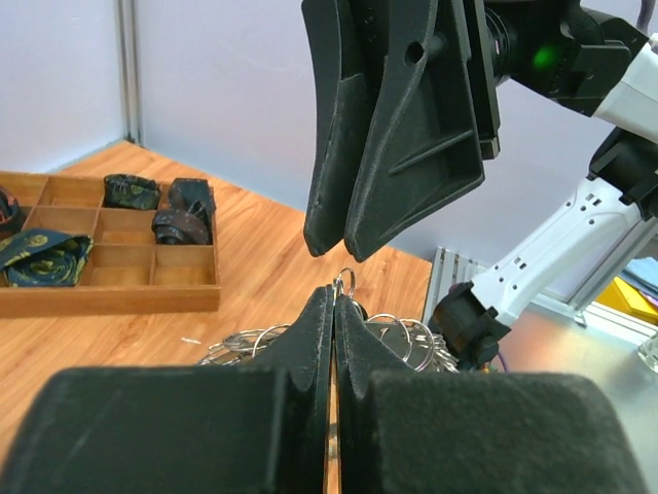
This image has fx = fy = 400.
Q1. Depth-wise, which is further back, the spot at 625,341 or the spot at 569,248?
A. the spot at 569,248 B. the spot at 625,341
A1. B

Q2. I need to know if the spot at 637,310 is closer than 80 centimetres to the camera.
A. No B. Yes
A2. A

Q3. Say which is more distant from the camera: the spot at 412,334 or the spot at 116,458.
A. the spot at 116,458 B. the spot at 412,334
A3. B

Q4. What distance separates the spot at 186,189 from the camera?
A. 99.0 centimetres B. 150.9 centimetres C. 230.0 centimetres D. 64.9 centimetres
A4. D

